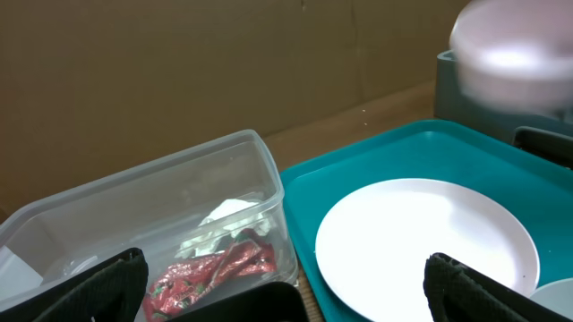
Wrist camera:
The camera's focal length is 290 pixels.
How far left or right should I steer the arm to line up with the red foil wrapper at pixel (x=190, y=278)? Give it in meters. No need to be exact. Left by 0.10 meters.
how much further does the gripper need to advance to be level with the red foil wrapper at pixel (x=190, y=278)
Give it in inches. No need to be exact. Approx. 5 inches.
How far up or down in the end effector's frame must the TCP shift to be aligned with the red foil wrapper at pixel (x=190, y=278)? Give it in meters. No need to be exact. Down by 0.16 meters.
